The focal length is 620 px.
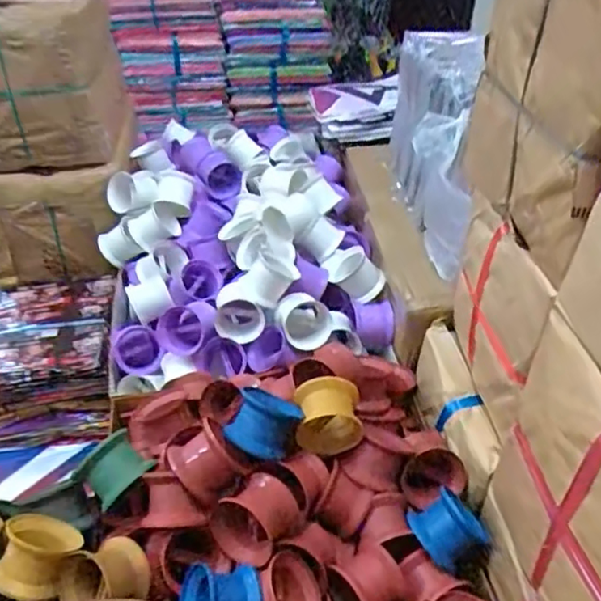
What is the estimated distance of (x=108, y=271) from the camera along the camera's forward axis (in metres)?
1.725

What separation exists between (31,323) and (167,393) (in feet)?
2.307

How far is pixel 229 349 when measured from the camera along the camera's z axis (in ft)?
4.348

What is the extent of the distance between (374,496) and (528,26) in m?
0.711

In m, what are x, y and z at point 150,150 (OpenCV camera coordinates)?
(-0.455, -0.457, 1.901)

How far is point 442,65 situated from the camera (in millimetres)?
1365

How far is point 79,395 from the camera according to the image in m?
1.537

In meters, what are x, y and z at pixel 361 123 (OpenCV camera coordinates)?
(0.177, -0.517, 1.821)

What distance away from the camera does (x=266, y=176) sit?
1646 millimetres

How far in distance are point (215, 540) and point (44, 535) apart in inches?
10.27

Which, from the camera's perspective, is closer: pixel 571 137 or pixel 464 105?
pixel 571 137

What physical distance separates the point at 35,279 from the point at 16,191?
25.1 cm

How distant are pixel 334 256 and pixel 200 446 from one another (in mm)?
643

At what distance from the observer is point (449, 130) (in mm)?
1202

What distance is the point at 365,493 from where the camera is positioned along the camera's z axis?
0.997 metres

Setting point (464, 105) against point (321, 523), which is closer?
point (321, 523)

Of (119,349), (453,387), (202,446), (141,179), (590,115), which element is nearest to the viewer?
(590,115)

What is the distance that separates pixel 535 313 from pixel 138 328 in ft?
2.801

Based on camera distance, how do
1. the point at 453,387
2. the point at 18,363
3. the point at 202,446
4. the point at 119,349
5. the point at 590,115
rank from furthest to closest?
1. the point at 18,363
2. the point at 119,349
3. the point at 453,387
4. the point at 202,446
5. the point at 590,115

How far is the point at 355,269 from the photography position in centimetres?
137.4

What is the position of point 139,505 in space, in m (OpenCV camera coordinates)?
(-0.251, 0.321, 0.957)

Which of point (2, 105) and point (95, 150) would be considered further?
point (95, 150)

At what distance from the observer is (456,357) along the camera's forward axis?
1207 millimetres
